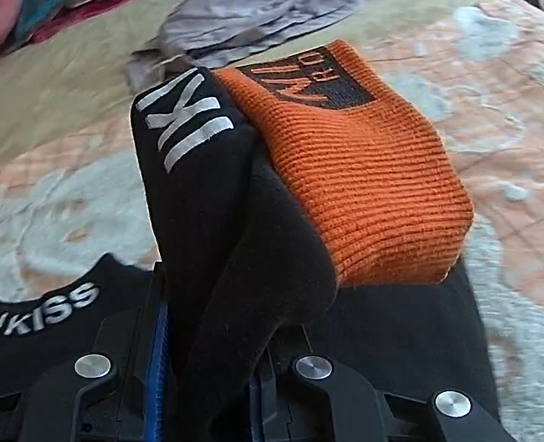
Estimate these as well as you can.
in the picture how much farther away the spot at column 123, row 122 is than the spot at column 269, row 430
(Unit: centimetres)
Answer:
~49.6 cm
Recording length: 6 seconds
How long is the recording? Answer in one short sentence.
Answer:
The recording is 6 seconds long.
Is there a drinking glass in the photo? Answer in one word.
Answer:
No
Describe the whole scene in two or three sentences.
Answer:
A dark gripper is in the foreground, with bunched black fabric and an orange ribbed piece standing up in front of it. Dark fabric, some of it with white lettering, lies on a pale patterned cloth with orange and bluish areas. A crumpled greyish cloth is visible near the top.
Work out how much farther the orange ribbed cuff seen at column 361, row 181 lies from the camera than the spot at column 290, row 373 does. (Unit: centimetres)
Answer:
~2.1 cm
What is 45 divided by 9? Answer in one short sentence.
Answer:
45 divided by 9 is 5.
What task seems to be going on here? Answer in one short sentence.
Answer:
A gripper seems to be picking up or handling clothing on a patterned sheet.
